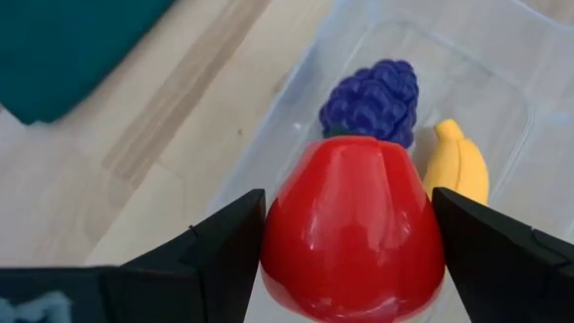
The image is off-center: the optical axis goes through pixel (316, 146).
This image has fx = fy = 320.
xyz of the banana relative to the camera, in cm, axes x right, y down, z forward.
(6.9, 1.2, 16.1)
